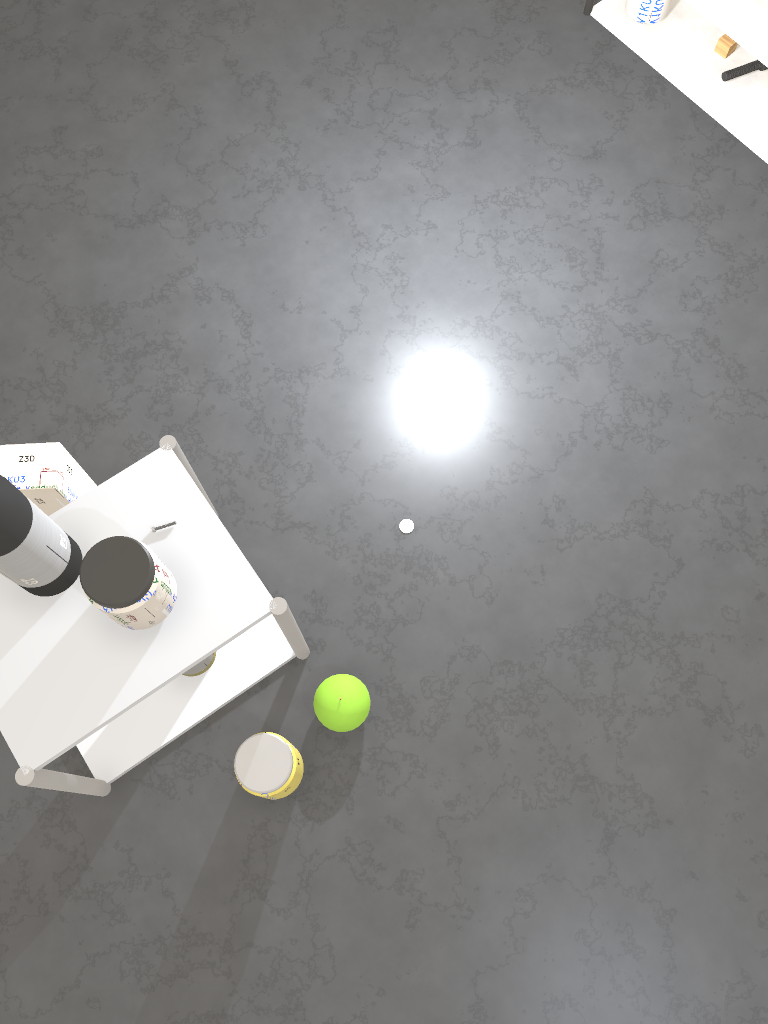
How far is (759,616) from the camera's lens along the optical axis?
50.42 inches

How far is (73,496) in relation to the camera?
4.123 ft

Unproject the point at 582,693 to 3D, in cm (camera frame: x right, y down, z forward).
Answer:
(27.1, 24.8, 124.9)

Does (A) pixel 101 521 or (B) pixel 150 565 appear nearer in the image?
(B) pixel 150 565

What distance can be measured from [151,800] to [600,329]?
37.72 inches

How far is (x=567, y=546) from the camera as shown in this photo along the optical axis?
1319 millimetres

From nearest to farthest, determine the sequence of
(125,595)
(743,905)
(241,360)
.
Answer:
(125,595) → (743,905) → (241,360)

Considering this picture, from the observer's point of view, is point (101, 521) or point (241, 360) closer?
point (101, 521)

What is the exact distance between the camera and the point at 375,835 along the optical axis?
1.19 m

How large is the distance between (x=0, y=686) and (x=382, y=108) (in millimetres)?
1149

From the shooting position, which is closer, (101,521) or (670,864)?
(101,521)

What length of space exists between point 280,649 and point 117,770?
26.5cm

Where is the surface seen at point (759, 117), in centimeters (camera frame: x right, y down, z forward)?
(64.1, -67.4, 156.3)

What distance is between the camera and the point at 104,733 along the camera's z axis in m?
1.23

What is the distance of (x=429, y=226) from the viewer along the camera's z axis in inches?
59.34

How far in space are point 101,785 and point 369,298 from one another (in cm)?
82.3

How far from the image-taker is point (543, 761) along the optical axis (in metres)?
1.22

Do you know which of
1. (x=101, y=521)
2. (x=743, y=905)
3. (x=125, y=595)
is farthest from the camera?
(x=743, y=905)

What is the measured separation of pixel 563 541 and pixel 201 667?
0.54 metres

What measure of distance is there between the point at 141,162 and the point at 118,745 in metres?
0.97

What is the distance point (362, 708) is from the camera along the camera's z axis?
46.88 inches

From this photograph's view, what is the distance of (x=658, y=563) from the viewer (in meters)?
1.31

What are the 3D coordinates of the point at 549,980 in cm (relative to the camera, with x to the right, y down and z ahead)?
(20.5, 58.0, 113.2)
